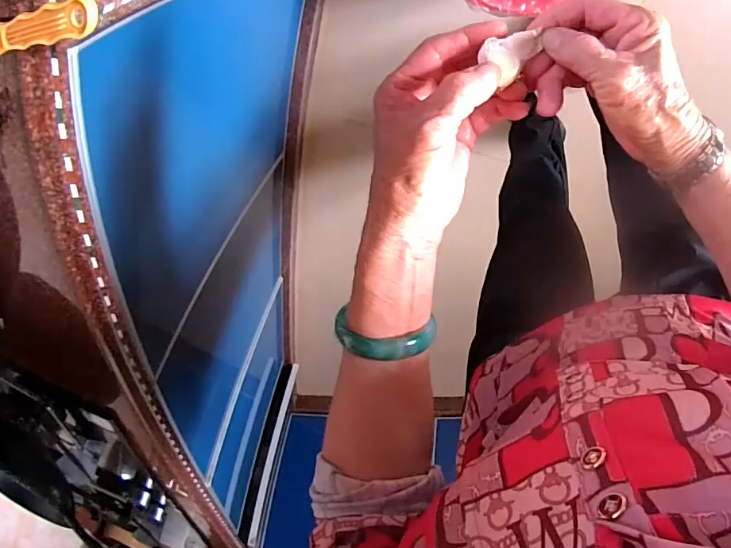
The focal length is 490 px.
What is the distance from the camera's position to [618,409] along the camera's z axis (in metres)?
0.205

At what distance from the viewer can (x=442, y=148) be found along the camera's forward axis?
0.253 meters

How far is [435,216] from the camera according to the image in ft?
0.924

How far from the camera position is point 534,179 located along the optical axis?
0.744 metres

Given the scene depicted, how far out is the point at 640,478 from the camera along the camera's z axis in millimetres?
162

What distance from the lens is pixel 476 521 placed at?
20.5 centimetres

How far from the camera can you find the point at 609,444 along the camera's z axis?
0.187 metres

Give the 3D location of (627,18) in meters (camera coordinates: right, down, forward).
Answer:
(0.131, -0.139, 0.208)

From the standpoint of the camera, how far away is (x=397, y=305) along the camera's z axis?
0.288 meters

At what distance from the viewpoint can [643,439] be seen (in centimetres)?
18.1
